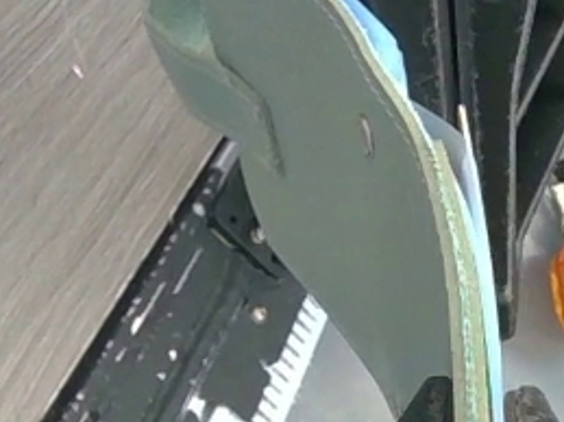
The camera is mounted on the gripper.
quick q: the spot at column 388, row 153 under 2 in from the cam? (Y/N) N
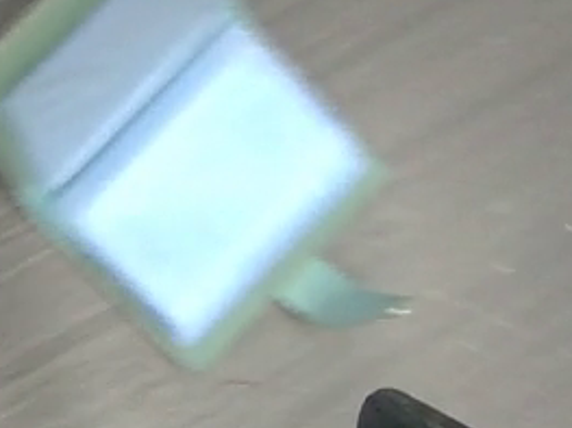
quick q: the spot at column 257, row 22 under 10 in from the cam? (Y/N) N
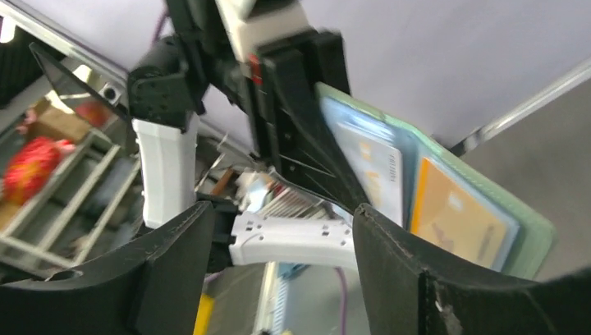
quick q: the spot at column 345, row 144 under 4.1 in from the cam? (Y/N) N
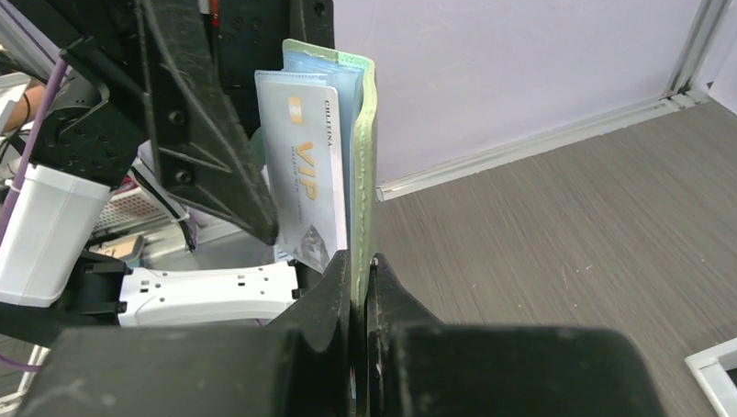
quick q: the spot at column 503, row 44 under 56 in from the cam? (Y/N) Y
